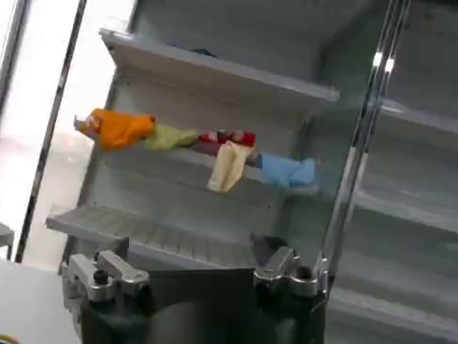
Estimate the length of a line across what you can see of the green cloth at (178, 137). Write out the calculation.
Actual size ≈ 17.1 cm
Endpoints: (148, 137), (197, 137)
Size in pixels = 197 - 148 = 49 px
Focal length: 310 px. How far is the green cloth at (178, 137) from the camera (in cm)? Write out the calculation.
Depth = focal length · actual size / size in pixels = 310 · 17.1 / 49 = 108.2 cm
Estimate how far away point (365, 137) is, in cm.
93.5
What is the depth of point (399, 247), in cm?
137.1
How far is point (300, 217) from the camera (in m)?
1.23
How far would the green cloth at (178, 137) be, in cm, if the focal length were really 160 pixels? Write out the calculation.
Depth = focal length · actual size / size in pixels = 160 · 17.1 / 49 = 55.8 cm
